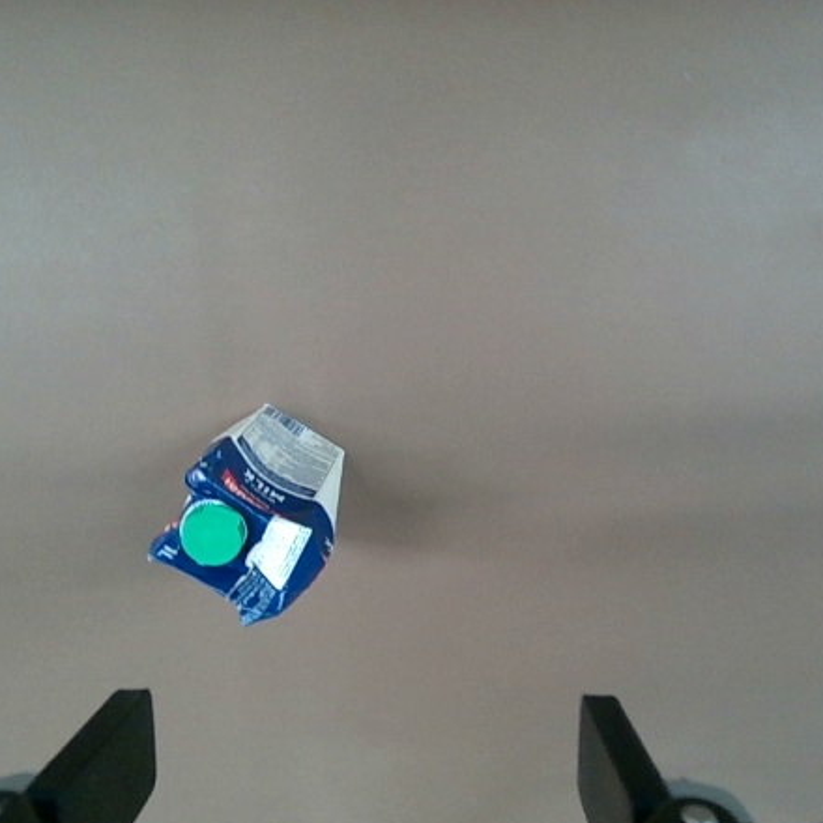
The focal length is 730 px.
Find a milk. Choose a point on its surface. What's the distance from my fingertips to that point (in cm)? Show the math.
Where the fingertips would meet: pixel (374, 713), depth: about 16.4 cm
Milk: pixel (259, 532), depth: about 35.1 cm
Forward = object depth - fingertip depth = 35.1 - 16.4 = 18.7 cm
Right of the fingertips: about -6.8 cm
Down from the fingertips: about -2.0 cm
Distance = sqrt(forward^2 + right^2 + down^2) = sqrt(18.7^2 + (-6.8)^2 + (-2.0)^2) = 20.0 cm
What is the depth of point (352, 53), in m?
0.497
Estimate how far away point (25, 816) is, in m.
0.105
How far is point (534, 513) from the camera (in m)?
0.570
